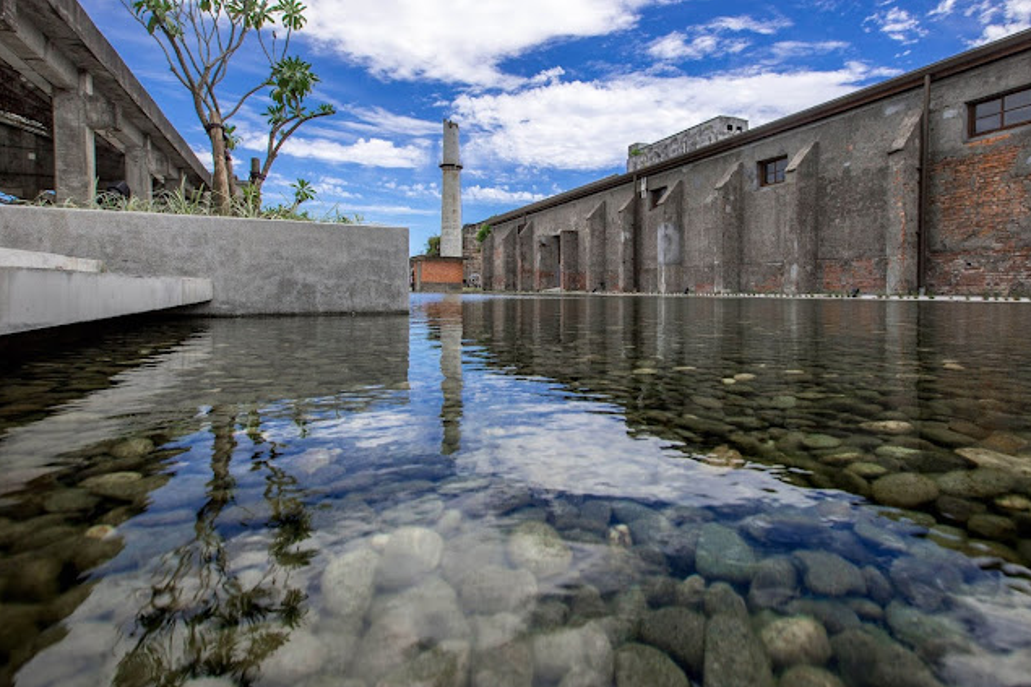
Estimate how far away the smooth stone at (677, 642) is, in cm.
62.2
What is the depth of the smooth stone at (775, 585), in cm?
71.2
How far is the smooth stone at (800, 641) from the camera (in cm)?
60.8
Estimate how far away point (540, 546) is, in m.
0.805
